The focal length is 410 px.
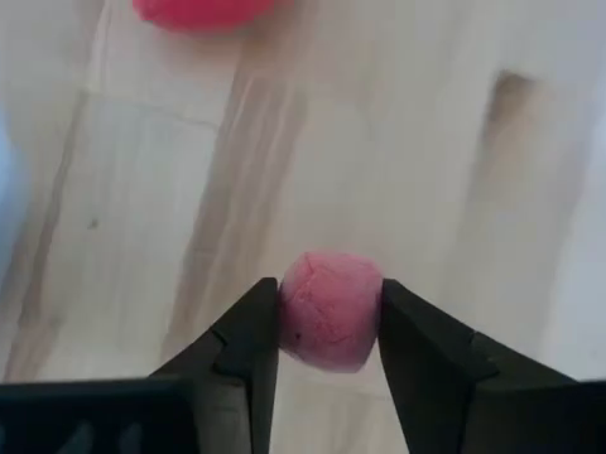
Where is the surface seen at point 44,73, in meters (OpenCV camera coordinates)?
(-0.085, -0.051, 0.133)

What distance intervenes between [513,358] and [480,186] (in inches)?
4.07

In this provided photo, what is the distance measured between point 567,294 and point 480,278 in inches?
1.50

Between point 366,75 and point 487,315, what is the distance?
102mm

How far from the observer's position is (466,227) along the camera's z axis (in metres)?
0.155

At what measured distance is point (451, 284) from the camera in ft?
0.507

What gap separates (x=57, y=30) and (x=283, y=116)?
7.9 centimetres

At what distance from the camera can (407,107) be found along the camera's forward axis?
5.96 inches

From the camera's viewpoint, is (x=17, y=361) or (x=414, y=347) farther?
(x=17, y=361)

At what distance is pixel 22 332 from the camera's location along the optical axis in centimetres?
13.3

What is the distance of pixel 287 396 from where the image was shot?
5.74 inches

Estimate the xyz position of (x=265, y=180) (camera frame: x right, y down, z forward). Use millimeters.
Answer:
(-13, -16, 144)

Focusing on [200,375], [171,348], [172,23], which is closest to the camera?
[200,375]

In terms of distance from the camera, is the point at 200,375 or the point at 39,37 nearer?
the point at 200,375

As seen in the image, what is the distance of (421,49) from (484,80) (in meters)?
0.027

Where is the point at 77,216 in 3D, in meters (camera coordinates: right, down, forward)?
(-0.075, -0.004, 0.135)

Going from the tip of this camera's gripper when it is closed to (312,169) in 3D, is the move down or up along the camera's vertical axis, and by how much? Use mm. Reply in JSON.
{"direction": "up", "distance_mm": 41}

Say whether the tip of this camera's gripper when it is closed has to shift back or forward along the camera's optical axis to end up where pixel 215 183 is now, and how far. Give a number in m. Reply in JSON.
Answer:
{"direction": "forward", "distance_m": 0.032}

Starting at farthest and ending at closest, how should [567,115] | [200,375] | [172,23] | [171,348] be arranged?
[567,115] > [171,348] > [172,23] > [200,375]

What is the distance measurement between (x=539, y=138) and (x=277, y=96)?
0.337 feet

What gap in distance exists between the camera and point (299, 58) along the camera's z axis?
0.477 feet

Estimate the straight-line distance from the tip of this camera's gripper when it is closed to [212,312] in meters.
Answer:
0.052

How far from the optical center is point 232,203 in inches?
5.61

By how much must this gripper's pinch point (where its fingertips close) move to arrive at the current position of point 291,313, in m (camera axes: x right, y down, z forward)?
(-0.011, 0.000, -0.014)

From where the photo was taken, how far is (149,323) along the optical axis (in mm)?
139

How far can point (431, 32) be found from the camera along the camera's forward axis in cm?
15.2
